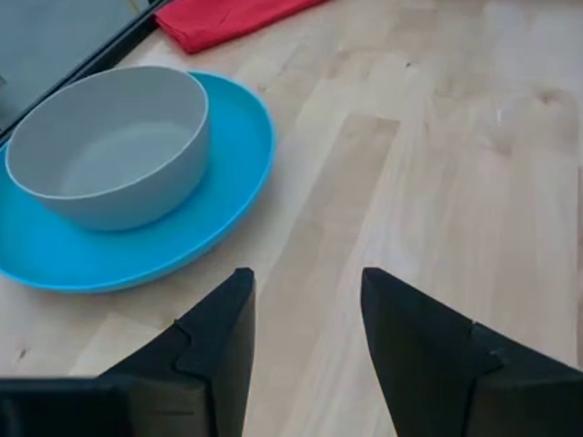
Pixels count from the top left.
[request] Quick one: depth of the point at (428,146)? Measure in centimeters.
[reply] 37.5 cm
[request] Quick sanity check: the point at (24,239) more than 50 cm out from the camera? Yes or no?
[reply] no
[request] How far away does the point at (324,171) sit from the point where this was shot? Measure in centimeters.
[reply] 36.9 cm
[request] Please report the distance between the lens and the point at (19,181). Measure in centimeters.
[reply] 30.8 cm
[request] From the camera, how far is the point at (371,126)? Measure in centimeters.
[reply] 40.0 cm
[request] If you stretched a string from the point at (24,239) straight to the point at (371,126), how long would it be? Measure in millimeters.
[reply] 311 mm
